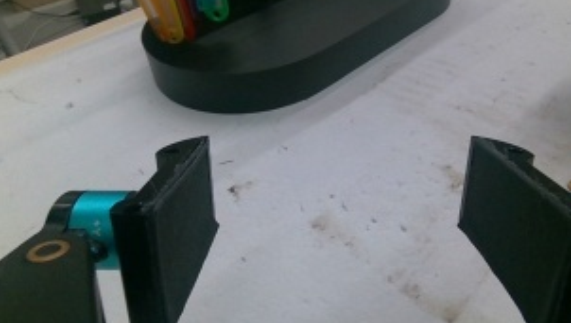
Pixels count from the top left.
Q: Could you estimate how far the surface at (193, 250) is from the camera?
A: 93 millimeters
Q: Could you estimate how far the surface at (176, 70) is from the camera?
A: 255 millimeters
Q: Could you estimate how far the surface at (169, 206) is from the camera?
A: 79 millimeters
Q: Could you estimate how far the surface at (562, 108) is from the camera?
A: 241 millimeters
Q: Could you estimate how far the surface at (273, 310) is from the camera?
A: 162 millimeters
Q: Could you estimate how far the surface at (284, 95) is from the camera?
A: 260 millimeters
